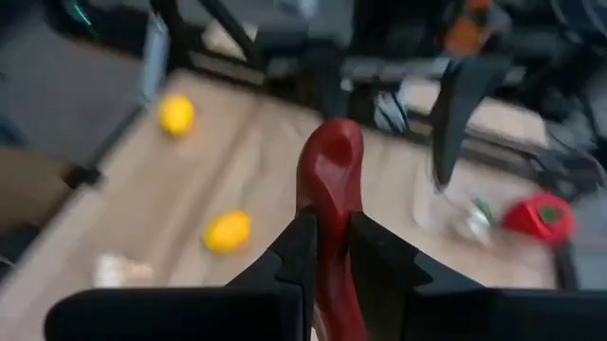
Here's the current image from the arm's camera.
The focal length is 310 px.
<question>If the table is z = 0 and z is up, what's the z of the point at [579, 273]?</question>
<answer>1.8 centimetres</answer>
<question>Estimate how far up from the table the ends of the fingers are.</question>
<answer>33.4 centimetres</answer>
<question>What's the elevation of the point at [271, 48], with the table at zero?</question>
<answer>31.2 centimetres</answer>
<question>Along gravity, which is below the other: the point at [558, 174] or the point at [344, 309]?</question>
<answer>the point at [558, 174]</answer>
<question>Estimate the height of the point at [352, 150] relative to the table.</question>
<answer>34.9 centimetres</answer>
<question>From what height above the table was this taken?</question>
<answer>43.4 centimetres</answer>
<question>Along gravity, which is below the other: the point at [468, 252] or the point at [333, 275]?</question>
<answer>the point at [468, 252]</answer>
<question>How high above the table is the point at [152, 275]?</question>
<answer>0.0 centimetres</answer>
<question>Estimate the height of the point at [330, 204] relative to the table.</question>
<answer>34.2 centimetres</answer>
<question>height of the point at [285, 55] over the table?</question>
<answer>30.7 centimetres</answer>
